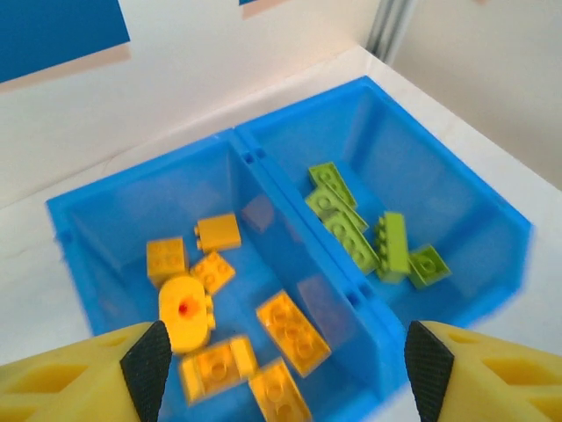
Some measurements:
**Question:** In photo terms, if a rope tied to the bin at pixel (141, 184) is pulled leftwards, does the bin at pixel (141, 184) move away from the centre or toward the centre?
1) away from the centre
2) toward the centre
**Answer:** 1

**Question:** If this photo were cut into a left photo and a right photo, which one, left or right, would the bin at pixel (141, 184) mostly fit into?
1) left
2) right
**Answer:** 1

